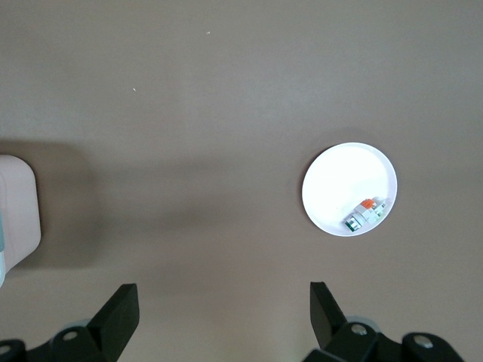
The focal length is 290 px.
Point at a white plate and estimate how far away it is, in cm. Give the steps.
Location: (352, 173)
Opposite edges: (315, 223), (383, 155)
Apparent size = sqrt((383 - 315)^2 + (223 - 155)^2) = 96 px
Real size: about 18.5 cm
Distance = focal length * real size / apparent size = 290 * 18.5 / 96 = 55.9 cm
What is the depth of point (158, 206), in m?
0.57
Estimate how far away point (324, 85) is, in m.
0.54
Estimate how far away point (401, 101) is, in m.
0.55
